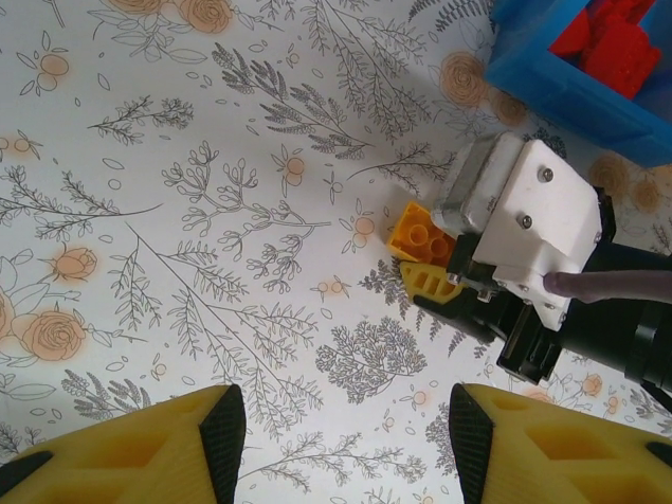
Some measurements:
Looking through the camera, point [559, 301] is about 161 millimetres away.
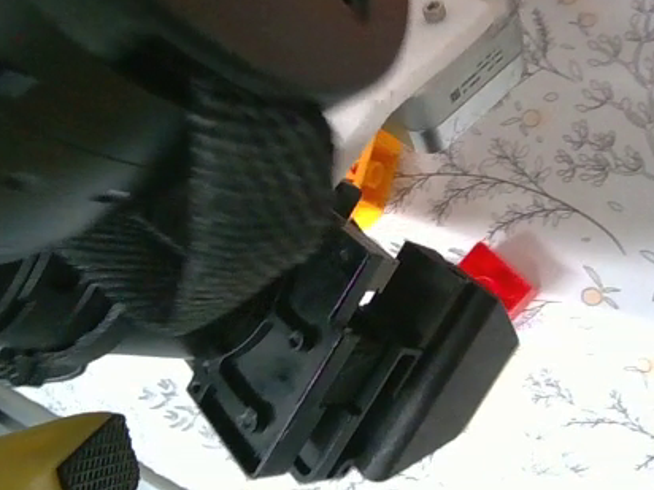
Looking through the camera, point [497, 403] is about 281 millimetres away.
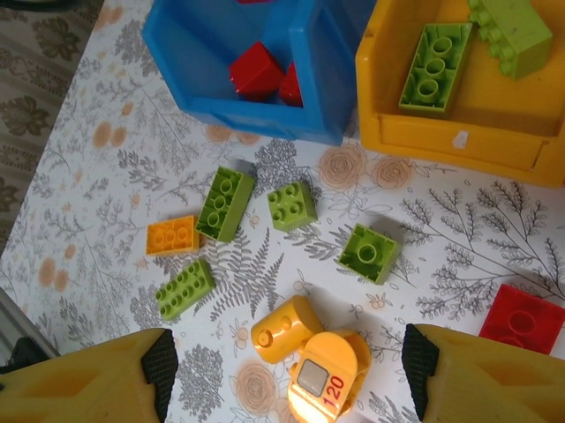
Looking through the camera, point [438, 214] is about 238 millimetres away.
